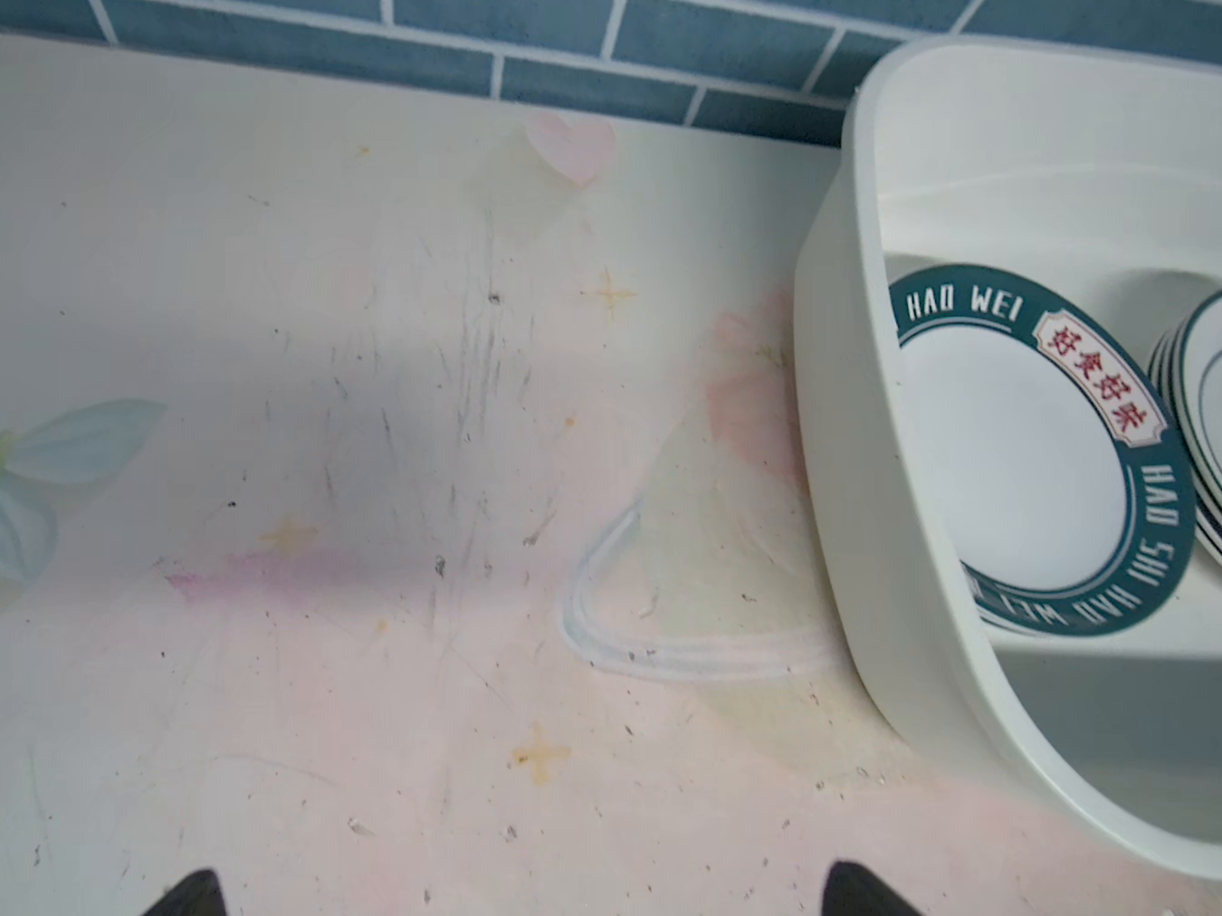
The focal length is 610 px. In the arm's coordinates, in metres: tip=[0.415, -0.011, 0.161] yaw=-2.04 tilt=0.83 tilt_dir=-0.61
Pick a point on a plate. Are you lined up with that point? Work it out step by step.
Plate: pixel (1035, 424)
Where the gripper would land if lowered straight down: (465, 813)
Gap right in the image: about 0.279 m
Gap up in the image: about 0.167 m
Image right, in the arm's axes = (cos(yaw), sin(yaw)) = (cos(-2.04), sin(-2.04)) = (-0.452, -0.892)
Image up, in the arm's axes = (-sin(yaw), cos(yaw)) = (0.892, -0.452)
Move = gap right * image right + gap up * image up = 0.279 * (-0.452, -0.892) + 0.167 * (0.892, -0.452) = (0.023, -0.324) m
New position = tip + move = (0.415, -0.011) + (0.023, -0.324) = (0.438, -0.335) m
Distance to move = sqrt(0.023^2 + (-0.324)^2) = 0.325 m
Lined up (within 0.02 m)? 0.325 >= 0.02, so no
